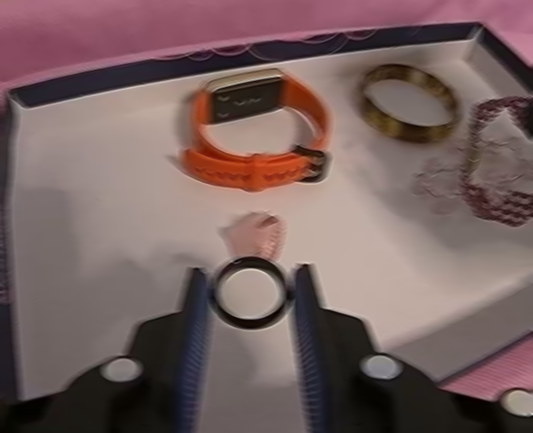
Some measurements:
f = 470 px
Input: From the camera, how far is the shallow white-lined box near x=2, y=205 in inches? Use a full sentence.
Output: The depth of the shallow white-lined box near x=2, y=205 is 6.6 inches.
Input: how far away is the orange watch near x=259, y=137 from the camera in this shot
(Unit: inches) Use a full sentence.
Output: Along the camera's viewing axis, the orange watch near x=259, y=137 is 9.0 inches out.
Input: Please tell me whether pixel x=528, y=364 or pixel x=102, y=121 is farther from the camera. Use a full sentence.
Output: Of pixel x=528, y=364 and pixel x=102, y=121, the one sitting further away is pixel x=102, y=121.
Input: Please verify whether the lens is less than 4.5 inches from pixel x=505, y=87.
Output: No.
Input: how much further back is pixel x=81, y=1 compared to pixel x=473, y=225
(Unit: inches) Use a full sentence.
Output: The distance from the camera to pixel x=81, y=1 minus the distance to pixel x=473, y=225 comes out to 1.7 inches.
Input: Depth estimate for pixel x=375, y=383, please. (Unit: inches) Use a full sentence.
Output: From the viewpoint of this photo, pixel x=375, y=383 is 3.1 inches away.
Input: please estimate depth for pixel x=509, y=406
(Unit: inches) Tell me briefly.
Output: The range from the camera to pixel x=509, y=406 is 2.7 inches.
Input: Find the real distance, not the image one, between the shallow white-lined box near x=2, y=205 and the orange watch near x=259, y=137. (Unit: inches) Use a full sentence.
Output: The distance separating the shallow white-lined box near x=2, y=205 and the orange watch near x=259, y=137 is roughly 4.9 inches.
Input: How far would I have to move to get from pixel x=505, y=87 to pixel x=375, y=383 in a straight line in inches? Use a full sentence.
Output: The vector from pixel x=505, y=87 to pixel x=375, y=383 has a length of 10.3 inches.
